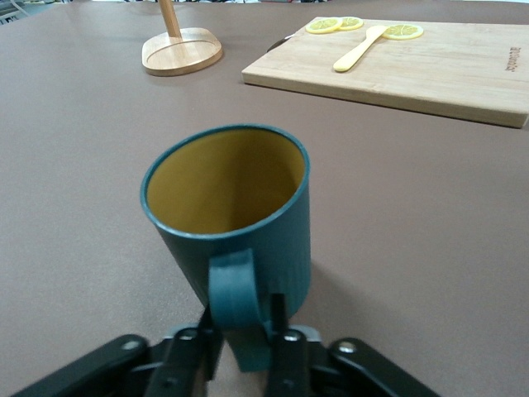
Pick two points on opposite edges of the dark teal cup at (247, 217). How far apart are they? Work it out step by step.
Actual size ≈ 11.7 cm
Opposite edges: (196, 134), (301, 305)
Size in the image = √((301 − 196)² + (305 − 134)²) = 201 px
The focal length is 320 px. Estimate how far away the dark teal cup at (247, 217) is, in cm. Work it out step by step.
Distance from the camera = focal length × actual size ÷ size in the image = 320 × 11.7 ÷ 201 = 18.6 cm
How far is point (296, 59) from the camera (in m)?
0.444
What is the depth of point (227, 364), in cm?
18.3
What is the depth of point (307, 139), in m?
0.331
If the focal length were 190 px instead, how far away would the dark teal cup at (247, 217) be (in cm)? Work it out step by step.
Distance from the camera = focal length × actual size ÷ size in the image = 190 × 11.7 ÷ 201 = 11.1 cm
